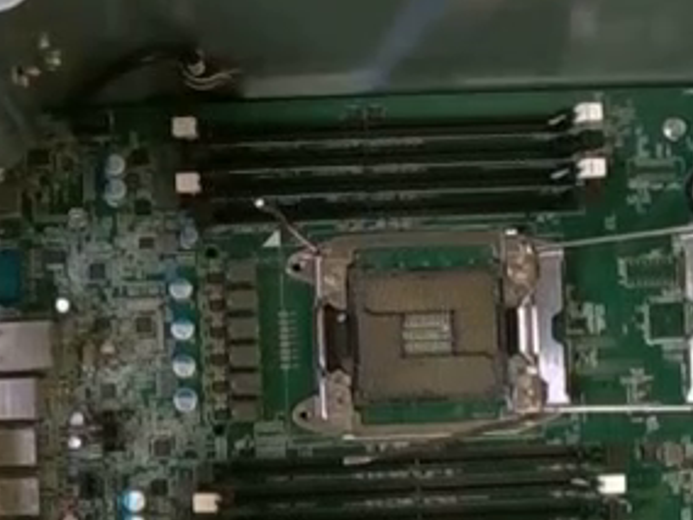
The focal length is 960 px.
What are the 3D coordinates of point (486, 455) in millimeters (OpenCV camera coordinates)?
(52, 74, 368)

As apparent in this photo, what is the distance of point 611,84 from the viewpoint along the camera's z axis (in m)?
0.396

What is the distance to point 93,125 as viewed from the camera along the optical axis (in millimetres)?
362

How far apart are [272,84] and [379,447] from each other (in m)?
0.143

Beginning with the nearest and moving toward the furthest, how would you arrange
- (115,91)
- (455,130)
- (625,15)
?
(625,15), (115,91), (455,130)

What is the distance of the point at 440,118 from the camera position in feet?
1.265

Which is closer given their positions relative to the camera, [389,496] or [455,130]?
[389,496]

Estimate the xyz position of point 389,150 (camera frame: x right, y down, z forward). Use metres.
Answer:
(0.015, -0.041, 0.379)

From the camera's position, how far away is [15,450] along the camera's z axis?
32.4 centimetres

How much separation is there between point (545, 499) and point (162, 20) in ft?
0.724

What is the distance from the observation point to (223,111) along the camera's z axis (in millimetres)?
371

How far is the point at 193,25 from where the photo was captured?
0.293m

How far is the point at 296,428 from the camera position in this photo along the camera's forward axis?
1.179 feet

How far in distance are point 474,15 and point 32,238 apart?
173 mm

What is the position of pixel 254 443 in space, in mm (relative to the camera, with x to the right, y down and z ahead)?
(-34, 69, 357)

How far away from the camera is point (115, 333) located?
35.3 cm

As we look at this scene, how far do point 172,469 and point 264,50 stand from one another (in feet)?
0.503

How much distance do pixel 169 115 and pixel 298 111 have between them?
4.9 cm

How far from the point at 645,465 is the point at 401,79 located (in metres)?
0.172

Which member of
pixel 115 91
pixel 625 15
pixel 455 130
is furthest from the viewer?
pixel 455 130

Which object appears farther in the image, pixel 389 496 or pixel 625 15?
pixel 389 496

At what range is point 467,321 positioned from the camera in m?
0.372

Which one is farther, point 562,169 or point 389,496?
point 562,169
